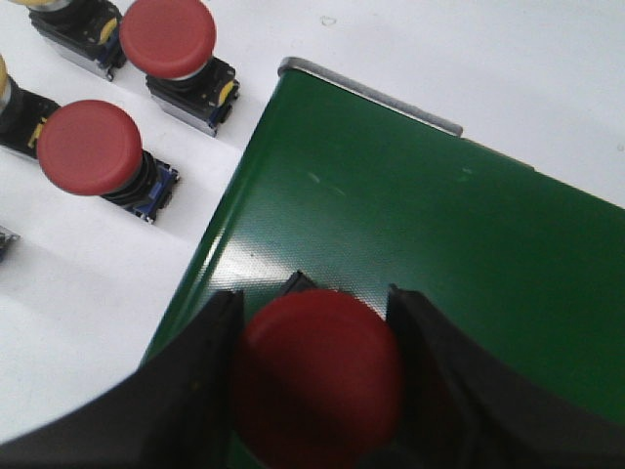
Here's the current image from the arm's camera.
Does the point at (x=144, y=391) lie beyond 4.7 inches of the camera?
no
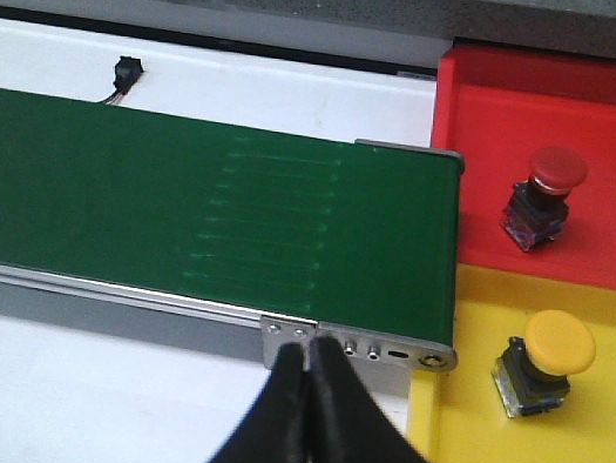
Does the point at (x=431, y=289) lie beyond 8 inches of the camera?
yes
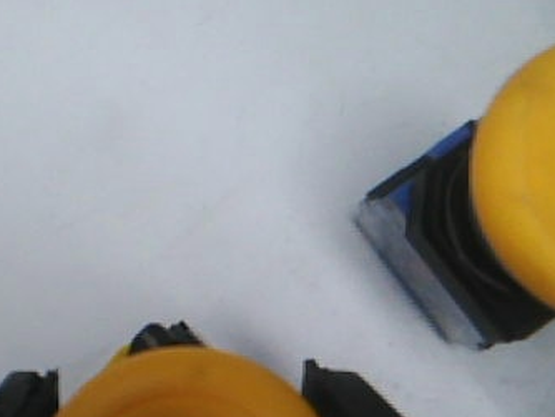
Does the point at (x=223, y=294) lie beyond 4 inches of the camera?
yes
